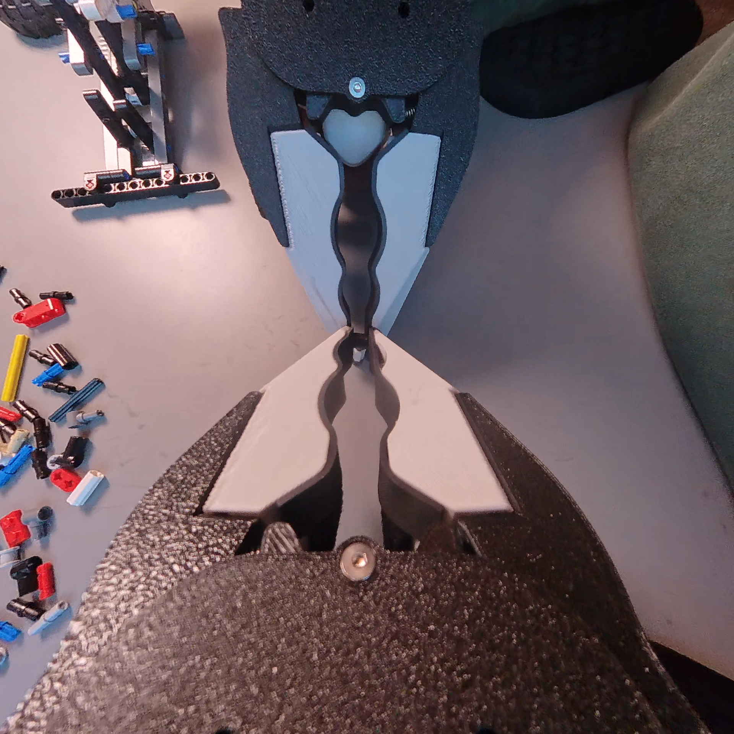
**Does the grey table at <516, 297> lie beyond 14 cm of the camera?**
Yes.

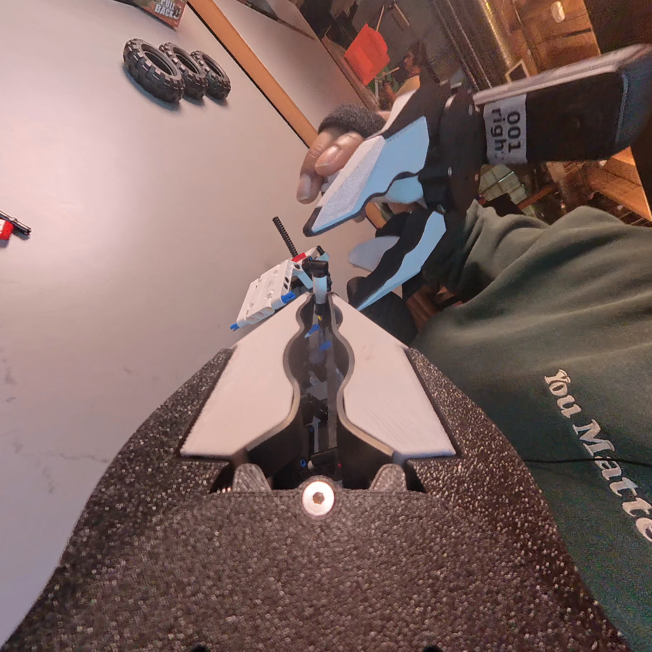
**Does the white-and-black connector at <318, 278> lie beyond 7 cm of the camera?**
Yes.

